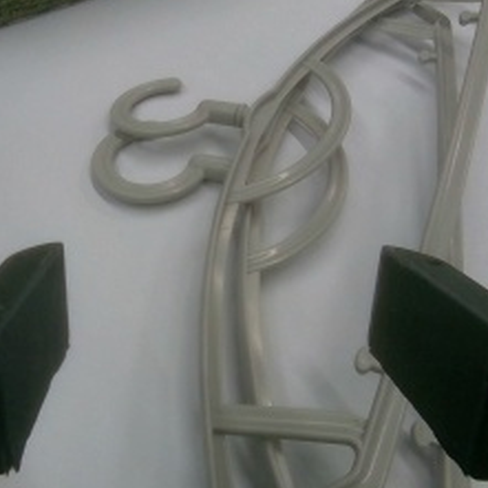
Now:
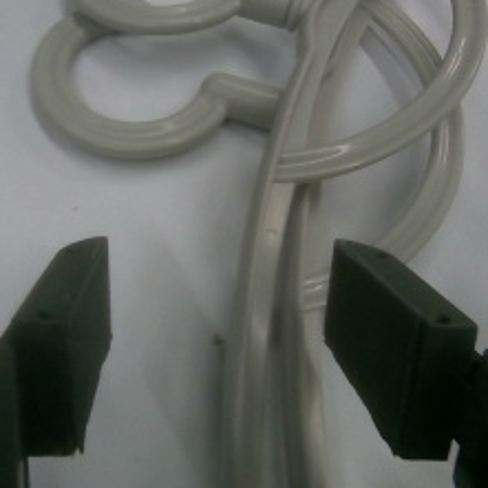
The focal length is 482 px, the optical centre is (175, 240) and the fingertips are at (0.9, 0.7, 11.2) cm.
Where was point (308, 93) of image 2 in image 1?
[246, 158]
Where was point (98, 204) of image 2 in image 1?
[129, 231]
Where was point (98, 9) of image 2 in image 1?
[128, 127]
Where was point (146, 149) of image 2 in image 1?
[157, 197]
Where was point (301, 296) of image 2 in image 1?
[245, 266]
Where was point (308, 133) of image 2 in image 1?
[247, 178]
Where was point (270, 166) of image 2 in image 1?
[223, 196]
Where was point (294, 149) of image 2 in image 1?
[238, 186]
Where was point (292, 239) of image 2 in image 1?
[239, 234]
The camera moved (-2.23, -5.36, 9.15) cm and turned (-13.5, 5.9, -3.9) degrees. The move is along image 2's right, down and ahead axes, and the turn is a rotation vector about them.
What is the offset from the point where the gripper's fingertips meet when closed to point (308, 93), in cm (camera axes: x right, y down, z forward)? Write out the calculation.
Same point in image 1: (246, 158)
Lens distortion: small
Without the rotation = (246, 158) rotated by (13.5, -5.9, 3.9) degrees = (209, 39)
Parallax in x = 209 - 308 = -99 px
Pixels from centre = 209 - 175 = 34 px
Depth = (focal length * move right - pixels from centre * move ahead) / parallax = (482 * (-2.23) - 34 * 9.15) / (-99) = (-1074.86 - 311.1) / (-99) = -1385.96 / (-99) = 14.0 cm
Right of the camera = (x - centre x) * depth / focal length = (308 - 175) * 14.0 / 482 = 3.9 cm
Down from the camera = (y - centre y) * depth / focal length = (93 - 240) * 14.0 / 482 = -4.3 cm
Offset = (right, down, depth) - fingertips = (3.9, -4.3, 14.0) - (0.9, 0.7, 11.2) = (3.0, -5.0, 2.8) cm
Between the fingers? no
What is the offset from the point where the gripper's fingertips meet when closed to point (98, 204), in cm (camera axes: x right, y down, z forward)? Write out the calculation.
Same point in image 1: (129, 231)
Lens distortion: small
Without the rotation = (129, 231) rotated by (13.5, -5.9, 3.9) degrees = (80, 109)
Parallax in y = 109 - 204 = -95 px
Pixels from centre = 109 - 240 = -131 px
Depth = (focal length * move down - pixels from centre * move ahead) / parallax = (482 * (-5.36) - (-131) * 9.15) / (-95) = (-2583.52 - (-1198.65)) / (-95) = -1384.87 / (-95) = 14.6 cm
Right of the camera = (x - centre x) * depth / focal length = (98 - 175) * 14.6 / 482 = -2.3 cm
Down from the camera = (y - centre y) * depth / focal length = (204 - 240) * 14.6 / 482 = -1.1 cm
Offset = (right, down, depth) - fingertips = (-2.3, -1.1, 14.6) - (0.9, 0.7, 11.2) = (-3.2, -1.8, 3.4) cm
Between the fingers? no
